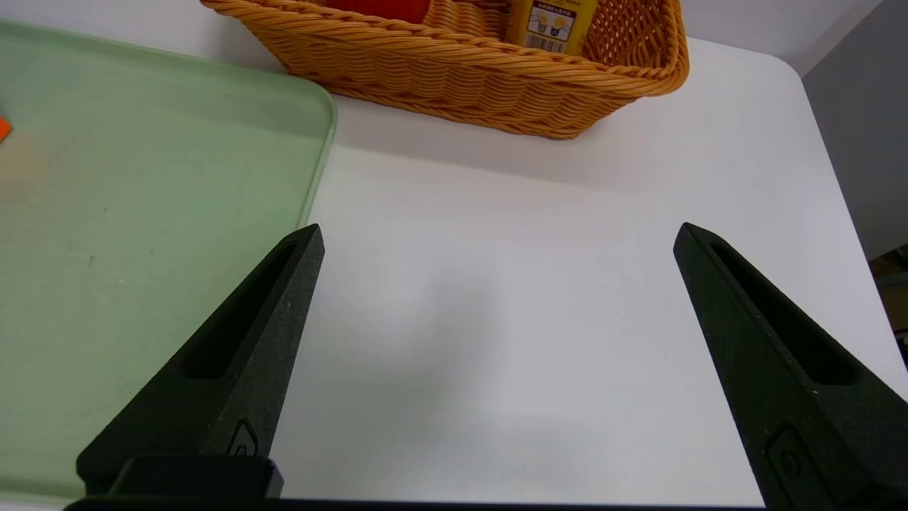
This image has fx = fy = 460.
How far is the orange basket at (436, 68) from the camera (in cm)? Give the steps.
Real span ≈ 26.1 cm
Edge pixels: (286, 69), (688, 69)
Apparent span = 688 − 286 = 402 px
Distance = focal length × real span / apparent span = 460 × 26.1 / 402 = 29.9 cm
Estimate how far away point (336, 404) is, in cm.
23.7
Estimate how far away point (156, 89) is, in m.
0.311
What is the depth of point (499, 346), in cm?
26.6
